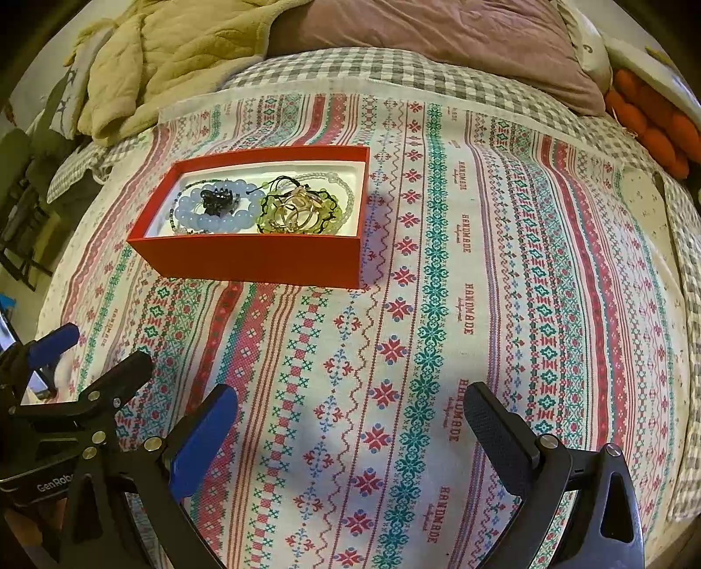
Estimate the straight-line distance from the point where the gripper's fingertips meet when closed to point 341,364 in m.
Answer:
0.041

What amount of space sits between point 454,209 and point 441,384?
15.3 cm

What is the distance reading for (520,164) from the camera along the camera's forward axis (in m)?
0.236

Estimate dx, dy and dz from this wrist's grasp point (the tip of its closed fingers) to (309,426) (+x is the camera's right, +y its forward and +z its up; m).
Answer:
(-0.027, 0.026, -0.037)

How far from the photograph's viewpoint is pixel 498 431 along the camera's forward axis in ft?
0.255

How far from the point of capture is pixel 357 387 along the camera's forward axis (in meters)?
0.164

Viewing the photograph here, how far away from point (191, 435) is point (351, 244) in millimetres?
118

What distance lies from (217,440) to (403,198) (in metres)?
0.228

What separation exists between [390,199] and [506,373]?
17.3 centimetres

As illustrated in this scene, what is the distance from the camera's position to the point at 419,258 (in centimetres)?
20.1

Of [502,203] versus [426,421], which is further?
[502,203]

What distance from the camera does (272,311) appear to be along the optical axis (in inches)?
7.33

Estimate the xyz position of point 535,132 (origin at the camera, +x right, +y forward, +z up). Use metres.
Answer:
(0.245, 0.239, 0.235)

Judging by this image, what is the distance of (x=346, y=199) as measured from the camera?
177 mm

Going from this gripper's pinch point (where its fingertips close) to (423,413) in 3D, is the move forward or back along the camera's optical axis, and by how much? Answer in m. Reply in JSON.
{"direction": "forward", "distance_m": 0.027}

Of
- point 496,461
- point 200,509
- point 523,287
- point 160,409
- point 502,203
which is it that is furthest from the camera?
point 502,203

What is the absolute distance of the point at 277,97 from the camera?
0.280 metres

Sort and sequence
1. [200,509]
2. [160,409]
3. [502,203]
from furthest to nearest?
[502,203] > [160,409] > [200,509]

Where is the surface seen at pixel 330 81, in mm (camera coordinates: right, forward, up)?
(-29, 271, 309)

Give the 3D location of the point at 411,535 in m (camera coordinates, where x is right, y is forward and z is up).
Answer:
(0.037, 0.121, -0.142)

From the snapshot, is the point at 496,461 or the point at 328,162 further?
the point at 328,162

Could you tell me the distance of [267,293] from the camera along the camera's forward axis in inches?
7.58

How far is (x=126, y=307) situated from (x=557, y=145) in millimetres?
549

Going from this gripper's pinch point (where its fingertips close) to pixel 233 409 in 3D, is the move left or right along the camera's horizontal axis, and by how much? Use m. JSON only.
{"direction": "left", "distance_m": 0.052}

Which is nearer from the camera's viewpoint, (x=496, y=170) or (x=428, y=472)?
(x=428, y=472)

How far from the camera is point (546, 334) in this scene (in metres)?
0.165

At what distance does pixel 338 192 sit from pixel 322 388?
5.31 inches
